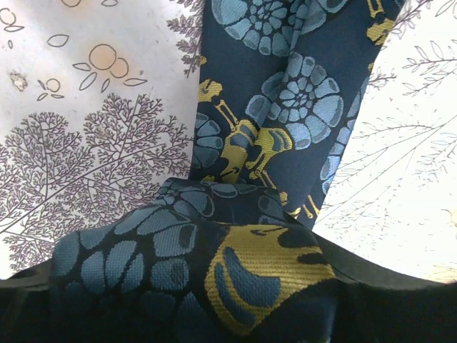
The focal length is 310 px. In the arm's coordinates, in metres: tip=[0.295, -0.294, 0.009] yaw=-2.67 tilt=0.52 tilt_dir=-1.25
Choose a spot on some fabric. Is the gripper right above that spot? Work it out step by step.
Fabric: pixel (53, 111)
Spot straight below the gripper: (211, 209)
Offset right in the picture ≈ -0.068 m
Offset up in the picture ≈ 0.049 m
Picture right, in the arm's axes = (cos(yaw), sin(yaw)) = (cos(-2.67), sin(-2.67)) = (-0.891, -0.454)
Picture up, in the arm's axes = (-sin(yaw), cos(yaw)) = (0.454, -0.891)
Move = offset right · picture right + offset up · picture up = -0.068 · (-0.891, -0.454) + 0.049 · (0.454, -0.891) = (0.083, -0.013) m
Target = tip + move = (0.295, -0.294) + (0.083, -0.013) = (0.378, -0.307) m
Length of the move = √(0.083² + (-0.013)²) = 0.084 m
Lined up (within 0.02 m)? 0.084 ≥ 0.02, so no
